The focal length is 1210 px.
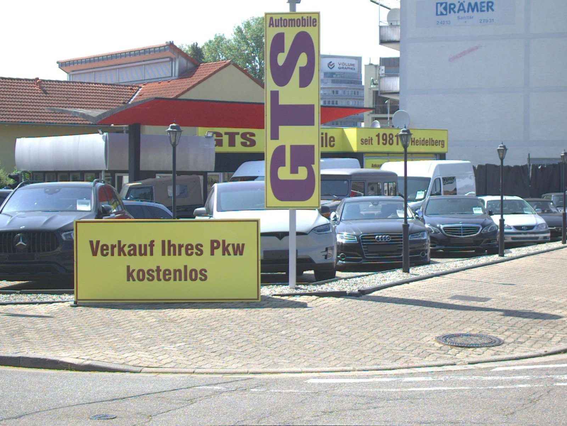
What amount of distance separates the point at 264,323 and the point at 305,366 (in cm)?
227

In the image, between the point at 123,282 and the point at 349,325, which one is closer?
the point at 349,325

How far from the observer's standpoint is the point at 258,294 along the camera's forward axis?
15.5 meters

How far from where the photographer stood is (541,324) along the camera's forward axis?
45.4 feet

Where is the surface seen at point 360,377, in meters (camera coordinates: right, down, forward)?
(0.71, 1.51, 11.22)

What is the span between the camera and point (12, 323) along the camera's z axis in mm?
14251

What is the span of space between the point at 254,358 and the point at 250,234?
11.7ft

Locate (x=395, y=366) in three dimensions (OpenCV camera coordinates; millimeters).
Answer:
(1088, 1480, 11798)

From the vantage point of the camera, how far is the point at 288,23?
53.0 ft

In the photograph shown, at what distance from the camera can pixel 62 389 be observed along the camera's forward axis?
10131mm

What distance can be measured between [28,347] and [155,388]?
2814mm

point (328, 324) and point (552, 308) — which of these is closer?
point (328, 324)

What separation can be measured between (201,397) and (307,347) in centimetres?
323

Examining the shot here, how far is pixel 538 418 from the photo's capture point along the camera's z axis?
871cm

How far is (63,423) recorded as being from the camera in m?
8.56

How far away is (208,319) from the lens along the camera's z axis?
568 inches

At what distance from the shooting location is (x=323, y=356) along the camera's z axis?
12290 millimetres

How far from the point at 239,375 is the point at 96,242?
4694mm

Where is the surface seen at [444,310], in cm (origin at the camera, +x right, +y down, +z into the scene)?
(195, 117, 1472)

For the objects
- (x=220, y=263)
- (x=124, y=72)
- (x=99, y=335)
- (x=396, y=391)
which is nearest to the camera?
(x=396, y=391)

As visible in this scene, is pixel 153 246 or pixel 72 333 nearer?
pixel 72 333

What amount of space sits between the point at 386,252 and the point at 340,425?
14373 millimetres

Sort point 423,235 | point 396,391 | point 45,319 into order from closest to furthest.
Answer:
point 396,391
point 45,319
point 423,235
